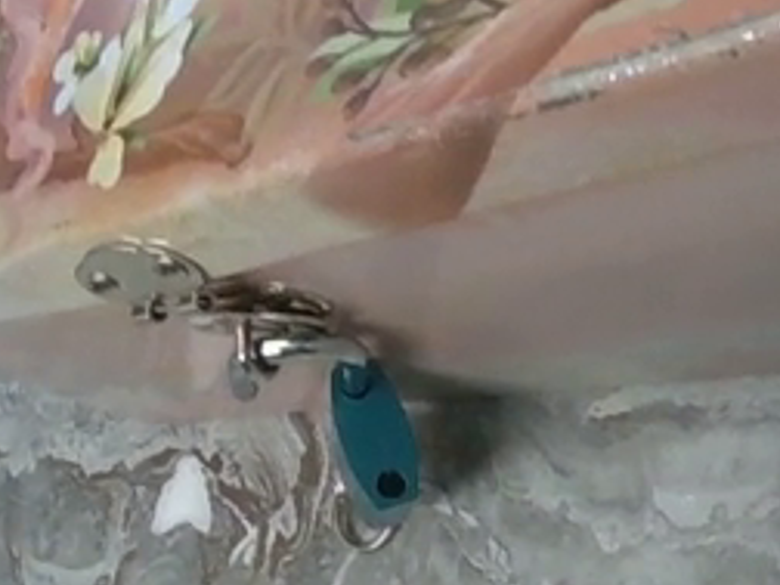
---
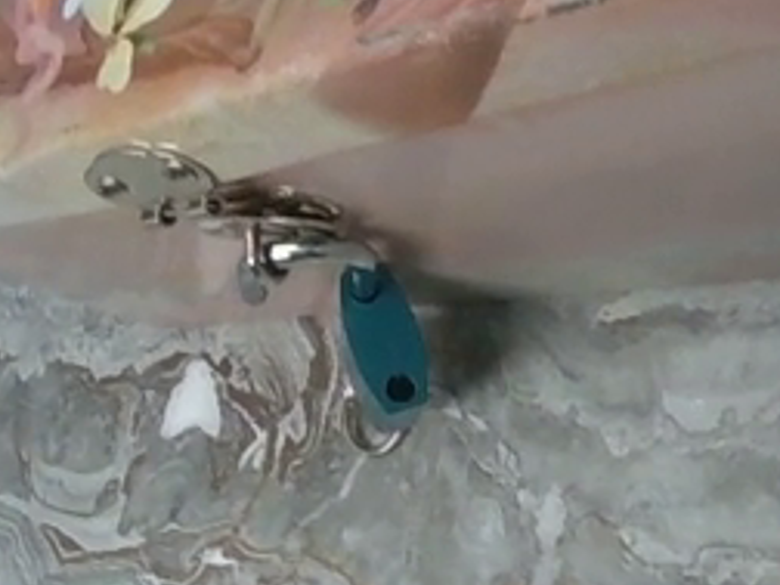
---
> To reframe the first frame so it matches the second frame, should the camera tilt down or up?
down
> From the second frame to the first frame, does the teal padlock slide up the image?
no
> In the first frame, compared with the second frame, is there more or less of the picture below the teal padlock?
less
